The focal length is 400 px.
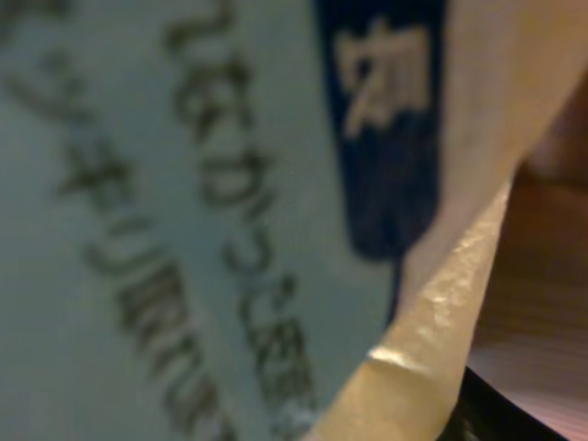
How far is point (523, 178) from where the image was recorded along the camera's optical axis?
0.06 meters

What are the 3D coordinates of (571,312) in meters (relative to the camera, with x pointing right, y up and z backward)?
(0.055, -0.018, -0.079)

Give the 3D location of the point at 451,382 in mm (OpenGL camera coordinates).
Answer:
(26, -26, -65)

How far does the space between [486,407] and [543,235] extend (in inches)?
1.22

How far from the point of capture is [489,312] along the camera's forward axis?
0.285 ft

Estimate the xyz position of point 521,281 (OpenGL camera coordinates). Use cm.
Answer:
(4.5, -1.2, -7.8)

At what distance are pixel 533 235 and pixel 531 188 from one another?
1.1 centimetres

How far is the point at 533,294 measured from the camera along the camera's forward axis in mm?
79

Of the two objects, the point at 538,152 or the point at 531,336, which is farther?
the point at 531,336

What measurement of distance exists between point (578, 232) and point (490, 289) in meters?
0.02

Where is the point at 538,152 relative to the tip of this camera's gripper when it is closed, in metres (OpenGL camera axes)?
(0.038, 0.045, 0.035)

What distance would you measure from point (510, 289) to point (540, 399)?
0.144 ft

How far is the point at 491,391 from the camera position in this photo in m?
0.06

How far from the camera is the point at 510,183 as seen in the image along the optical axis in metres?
0.07

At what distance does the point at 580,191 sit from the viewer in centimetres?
6.2

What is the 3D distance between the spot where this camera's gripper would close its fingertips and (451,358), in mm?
41

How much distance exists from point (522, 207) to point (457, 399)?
33mm

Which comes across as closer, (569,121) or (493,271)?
(569,121)

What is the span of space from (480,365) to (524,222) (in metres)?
0.05

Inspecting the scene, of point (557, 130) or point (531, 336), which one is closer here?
point (557, 130)

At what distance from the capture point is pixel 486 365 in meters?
0.10

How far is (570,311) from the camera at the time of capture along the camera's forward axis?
7.9cm

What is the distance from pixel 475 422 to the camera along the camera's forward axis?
0.06 metres
